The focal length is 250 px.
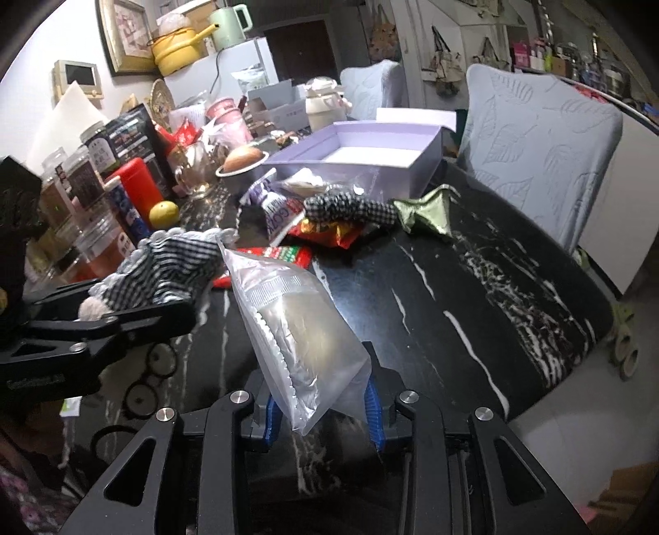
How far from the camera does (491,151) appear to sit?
0.46 meters

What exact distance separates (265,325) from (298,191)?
0.21 m

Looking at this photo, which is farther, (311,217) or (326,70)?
(326,70)

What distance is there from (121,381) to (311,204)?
26.6 centimetres

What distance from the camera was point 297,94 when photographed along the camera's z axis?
71.4cm

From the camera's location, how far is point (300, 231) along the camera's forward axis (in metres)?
0.25

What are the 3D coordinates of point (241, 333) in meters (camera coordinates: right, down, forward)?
(-0.071, 0.045, 0.205)

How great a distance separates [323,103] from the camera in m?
0.50

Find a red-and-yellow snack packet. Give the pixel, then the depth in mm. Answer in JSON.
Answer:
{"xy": [329, 234], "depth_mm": 238}

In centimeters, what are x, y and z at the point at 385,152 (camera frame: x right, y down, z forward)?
(11.2, -23.8, 41.6)

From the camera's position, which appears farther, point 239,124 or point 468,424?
point 239,124

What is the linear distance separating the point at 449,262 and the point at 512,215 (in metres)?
0.13

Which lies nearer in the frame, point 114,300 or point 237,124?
point 114,300

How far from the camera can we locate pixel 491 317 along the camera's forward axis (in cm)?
16.3

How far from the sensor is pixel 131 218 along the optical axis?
0.34m

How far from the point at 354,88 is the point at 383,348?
0.97 meters

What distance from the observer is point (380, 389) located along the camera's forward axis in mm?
83

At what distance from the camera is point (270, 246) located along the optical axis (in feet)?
0.90
